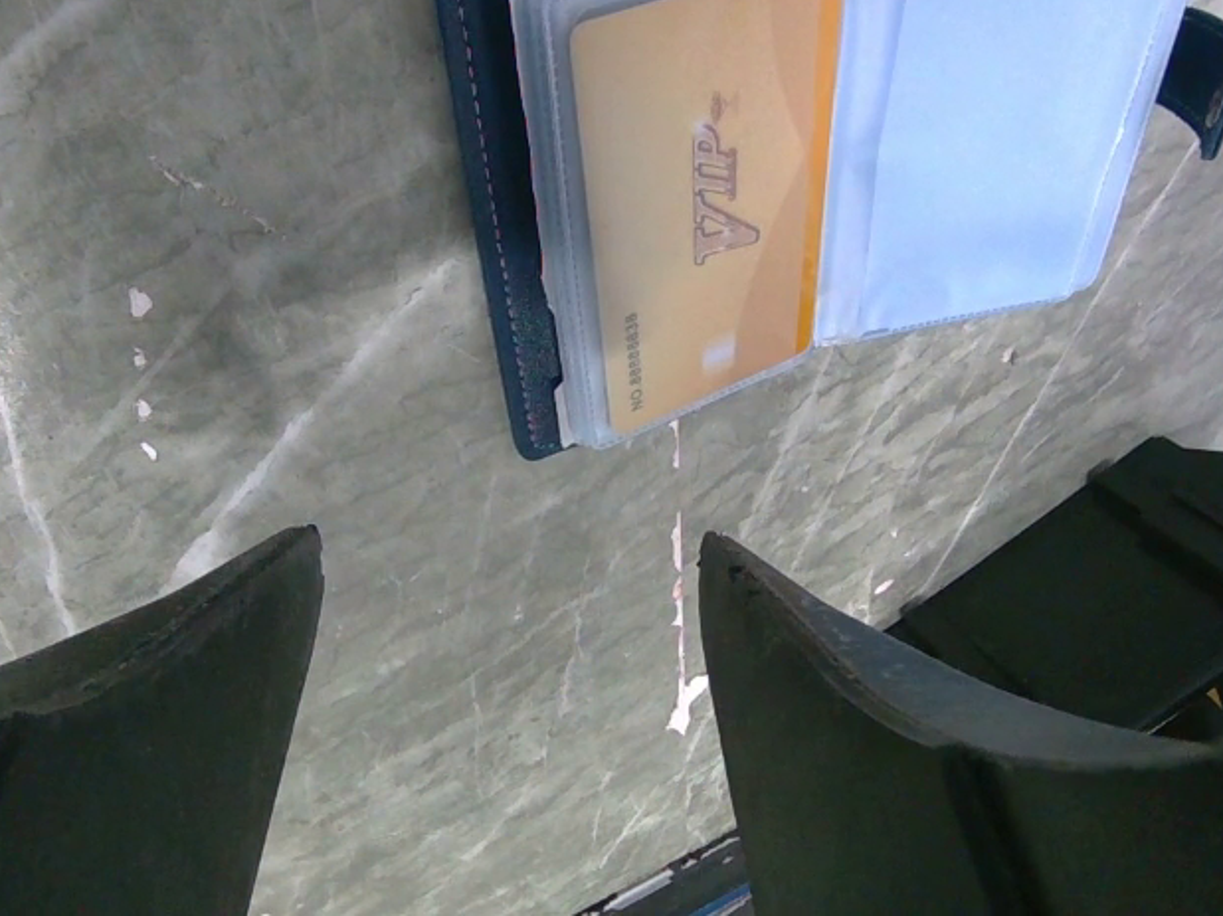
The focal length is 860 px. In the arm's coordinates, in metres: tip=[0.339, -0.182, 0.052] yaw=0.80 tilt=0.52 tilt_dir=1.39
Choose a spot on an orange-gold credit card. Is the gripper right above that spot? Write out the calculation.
Orange-gold credit card: at (703, 66)
Where the gripper would land: (428, 425)
Gap right in the image ≈ 0.049 m
Gap up in the image ≈ 0.070 m
Image right, in the arm's axes = (cos(yaw), sin(yaw)) = (cos(0.80), sin(0.80)) = (0.697, 0.717)
Image up, in the arm's axes = (-sin(yaw), cos(yaw)) = (-0.717, 0.697)
Move = gap right × image right + gap up × image up = 0.049 × (0.697, 0.717) + 0.070 × (-0.717, 0.697) = (-0.016, 0.084) m
Target = tip + move = (0.339, -0.182) + (-0.016, 0.084) = (0.323, -0.098) m
Length of the move = √((-0.016)² + 0.084²) = 0.086 m
Lined up (within 0.02 m)? 0.086 ≥ 0.02, so no
